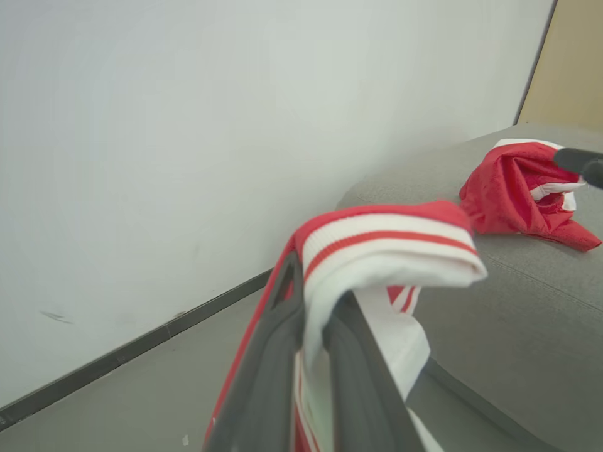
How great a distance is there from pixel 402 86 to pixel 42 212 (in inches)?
33.76

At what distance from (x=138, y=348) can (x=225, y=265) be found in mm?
238

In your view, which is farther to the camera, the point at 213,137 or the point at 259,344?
the point at 213,137

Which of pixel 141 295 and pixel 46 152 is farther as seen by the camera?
pixel 141 295

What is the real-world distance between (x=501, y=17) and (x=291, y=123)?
99.3cm

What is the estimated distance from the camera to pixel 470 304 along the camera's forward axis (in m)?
0.417

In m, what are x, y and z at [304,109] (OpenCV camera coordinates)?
(0.006, -0.253, 0.661)

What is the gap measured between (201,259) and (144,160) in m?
0.240

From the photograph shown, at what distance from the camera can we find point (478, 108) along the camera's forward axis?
122.9cm

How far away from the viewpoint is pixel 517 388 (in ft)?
1.291

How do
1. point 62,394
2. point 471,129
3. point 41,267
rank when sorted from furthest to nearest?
point 471,129 → point 62,394 → point 41,267

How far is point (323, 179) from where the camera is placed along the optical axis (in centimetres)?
79.8

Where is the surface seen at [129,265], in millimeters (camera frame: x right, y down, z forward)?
(-307, 71, 561)

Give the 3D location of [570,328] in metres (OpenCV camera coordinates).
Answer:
(0.313, 0.119, 0.336)

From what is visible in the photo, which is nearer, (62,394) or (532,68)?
(62,394)

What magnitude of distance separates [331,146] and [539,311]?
0.554 m

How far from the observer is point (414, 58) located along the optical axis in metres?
0.822

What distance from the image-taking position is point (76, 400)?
1.860 feet

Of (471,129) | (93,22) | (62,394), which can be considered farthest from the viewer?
(471,129)

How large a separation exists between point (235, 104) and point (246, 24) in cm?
13.3

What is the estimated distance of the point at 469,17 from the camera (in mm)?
905

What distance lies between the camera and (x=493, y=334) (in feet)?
1.317

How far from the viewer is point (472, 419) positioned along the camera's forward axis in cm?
51.2
